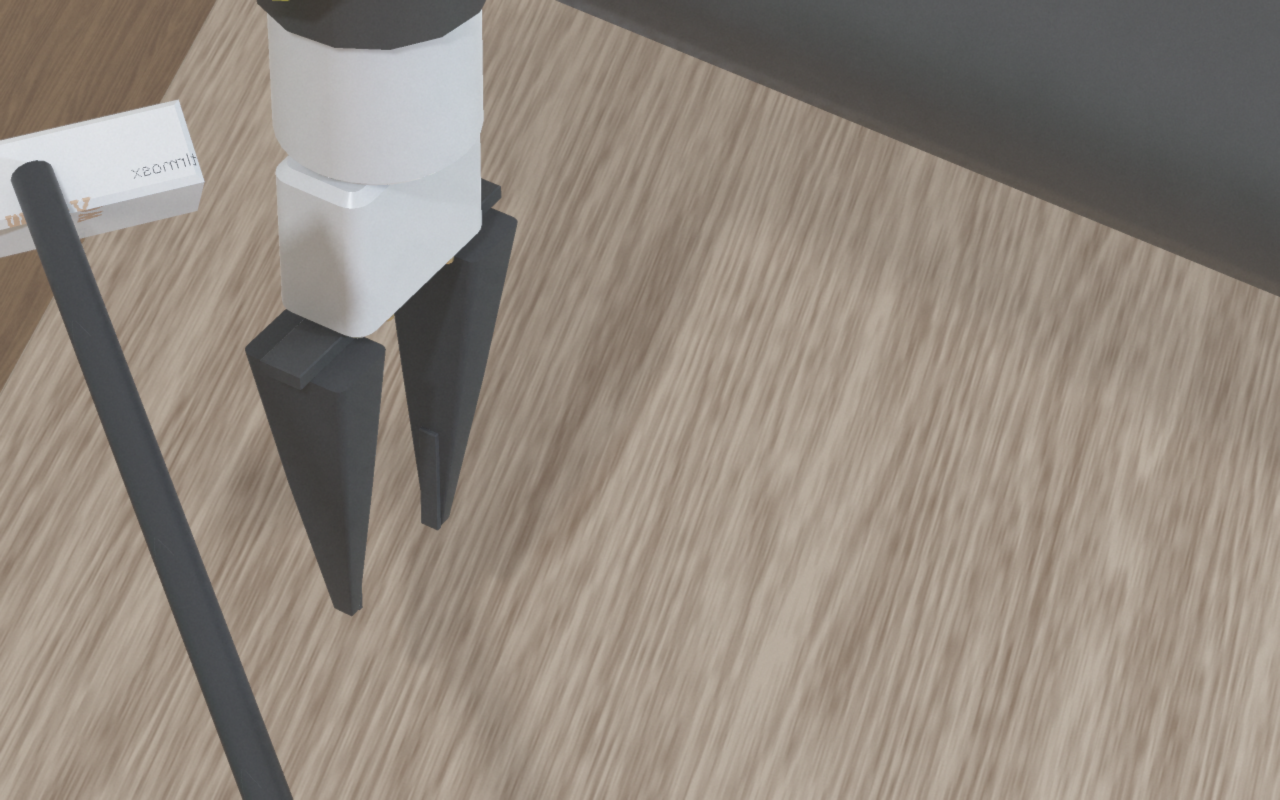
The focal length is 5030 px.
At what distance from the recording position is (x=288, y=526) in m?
1.88

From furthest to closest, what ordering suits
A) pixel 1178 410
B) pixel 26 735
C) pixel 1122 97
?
pixel 1178 410, pixel 26 735, pixel 1122 97

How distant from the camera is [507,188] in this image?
204.2 cm

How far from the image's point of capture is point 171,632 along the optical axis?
5.998 feet

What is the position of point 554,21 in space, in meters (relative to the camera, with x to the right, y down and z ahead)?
(-0.036, -0.161, 2.138)

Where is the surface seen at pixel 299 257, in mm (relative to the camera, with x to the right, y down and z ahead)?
(-107, -45, 1577)

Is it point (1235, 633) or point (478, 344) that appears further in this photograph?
point (1235, 633)

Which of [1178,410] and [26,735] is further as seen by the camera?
[1178,410]

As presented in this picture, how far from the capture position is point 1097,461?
189.1cm

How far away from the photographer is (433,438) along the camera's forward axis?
168.7cm

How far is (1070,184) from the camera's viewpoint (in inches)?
47.88

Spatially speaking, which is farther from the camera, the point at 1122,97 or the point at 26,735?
the point at 26,735

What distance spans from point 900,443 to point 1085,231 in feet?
0.51

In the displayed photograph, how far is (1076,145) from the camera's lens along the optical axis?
1.20 m

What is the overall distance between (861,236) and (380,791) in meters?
0.37

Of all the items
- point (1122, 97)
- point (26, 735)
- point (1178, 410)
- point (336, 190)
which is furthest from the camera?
point (1178, 410)

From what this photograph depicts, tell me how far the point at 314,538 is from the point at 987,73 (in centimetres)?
48.8

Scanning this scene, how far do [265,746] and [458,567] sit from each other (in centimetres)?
61.0

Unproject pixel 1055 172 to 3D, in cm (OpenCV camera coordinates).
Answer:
(10.1, -5.5, 121.8)

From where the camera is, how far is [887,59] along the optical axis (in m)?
1.26

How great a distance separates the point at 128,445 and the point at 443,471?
0.41m

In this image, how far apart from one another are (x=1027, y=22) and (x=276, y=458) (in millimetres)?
739

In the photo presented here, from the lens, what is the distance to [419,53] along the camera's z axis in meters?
1.52
